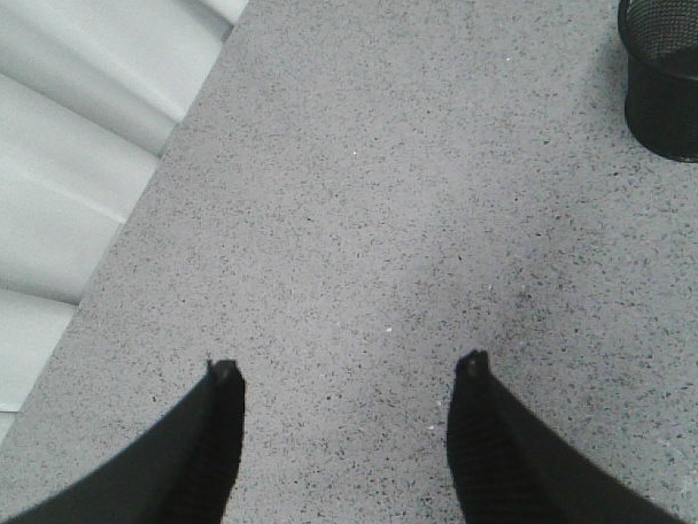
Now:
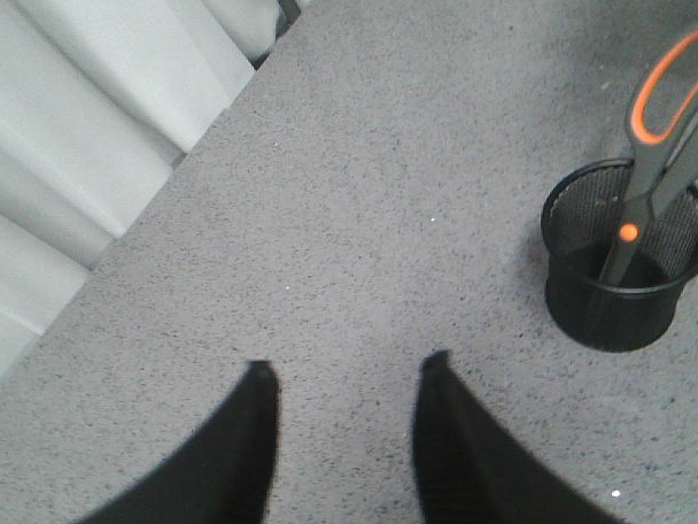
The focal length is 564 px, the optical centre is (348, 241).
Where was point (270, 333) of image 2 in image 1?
[342, 201]
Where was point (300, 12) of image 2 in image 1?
out of view
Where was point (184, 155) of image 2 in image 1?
[231, 27]
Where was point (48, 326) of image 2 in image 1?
[128, 215]
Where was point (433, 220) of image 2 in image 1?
[508, 59]
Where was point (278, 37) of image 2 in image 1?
out of view
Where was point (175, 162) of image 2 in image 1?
[222, 36]
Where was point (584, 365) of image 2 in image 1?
[691, 198]
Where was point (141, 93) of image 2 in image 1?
out of view
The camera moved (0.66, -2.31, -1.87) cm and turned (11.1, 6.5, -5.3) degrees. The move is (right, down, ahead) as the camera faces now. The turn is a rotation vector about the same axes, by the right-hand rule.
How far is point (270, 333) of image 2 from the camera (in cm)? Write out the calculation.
In image 1: (342, 201)
Lens distortion: small
Corrected for the turn = (342, 201) rotated by (-11.1, -6.5, 5.3) degrees = (276, 307)
Disparity in y = 307 − 333 = -26 px
Pixels from centre = 307 − 241 = 66 px
Depth = (focal length × move down − pixels from centre × move ahead) / disparity = (564 × (-2.31) − 66 × (-1.87)) / (-26) = (-1302.84 − (-123.42)) / (-26) = -1179.42 / (-26) = 45.4 cm
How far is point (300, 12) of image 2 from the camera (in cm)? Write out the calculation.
In image 1: out of view, so can't triangulate
Depth by eye ≈ 68.1 cm
